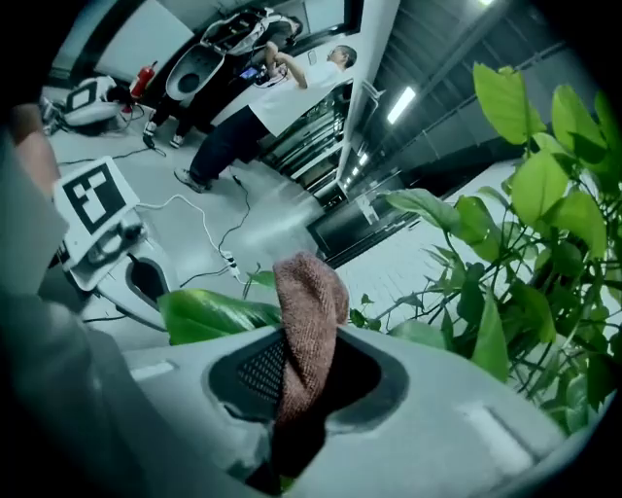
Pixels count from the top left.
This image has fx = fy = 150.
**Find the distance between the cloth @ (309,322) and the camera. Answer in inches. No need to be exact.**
Approx. 3 in.

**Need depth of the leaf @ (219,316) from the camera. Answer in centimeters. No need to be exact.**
Approx. 12 cm.

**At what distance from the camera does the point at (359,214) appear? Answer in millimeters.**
Approx. 2972 mm.

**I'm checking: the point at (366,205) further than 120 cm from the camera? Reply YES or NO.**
YES.

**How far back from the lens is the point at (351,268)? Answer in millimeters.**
Approx. 1456 mm.

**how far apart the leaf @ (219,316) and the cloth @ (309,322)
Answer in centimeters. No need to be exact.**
Approx. 10 cm.

